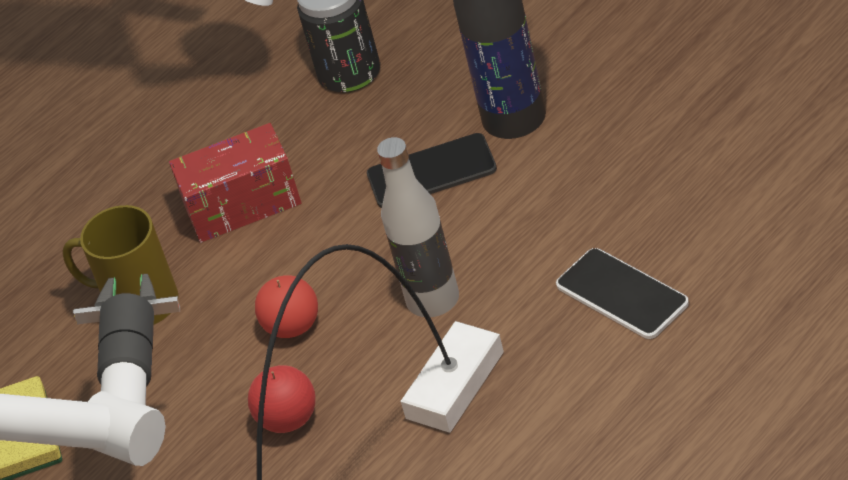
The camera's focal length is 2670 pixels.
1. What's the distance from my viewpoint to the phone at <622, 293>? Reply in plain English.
About 2.88 meters.
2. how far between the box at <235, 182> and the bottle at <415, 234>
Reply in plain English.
Close to 0.29 meters.
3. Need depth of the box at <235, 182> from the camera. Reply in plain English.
That's 3.02 meters.
